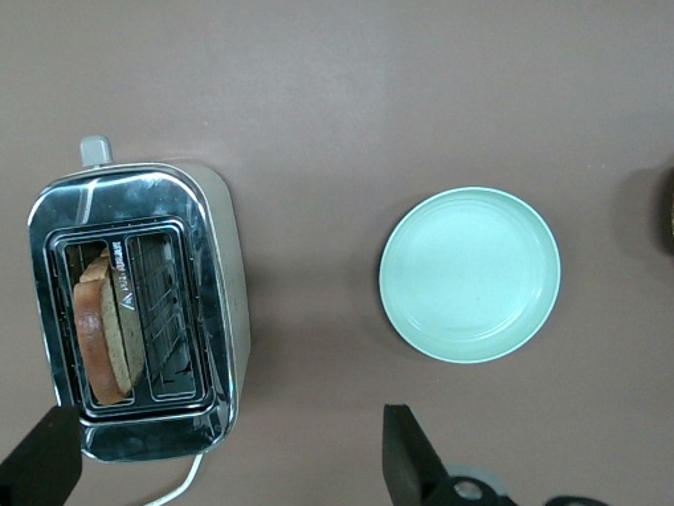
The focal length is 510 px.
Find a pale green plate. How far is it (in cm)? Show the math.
Position in the image: (469, 273)
Opposite edges: (404, 340), (534, 210)
Size in pixels = sqrt((534 - 404)^2 + (340 - 210)^2) = 184 px
True size ≈ 20.1 cm
Distance = focal length * true size / size in pixels = 510 * 20.1 / 184 = 55.7 cm
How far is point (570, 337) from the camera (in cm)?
59.1
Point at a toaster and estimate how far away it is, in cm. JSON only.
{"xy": [139, 303], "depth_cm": 42.5}
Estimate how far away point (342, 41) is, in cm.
56.1
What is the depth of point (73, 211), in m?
0.41
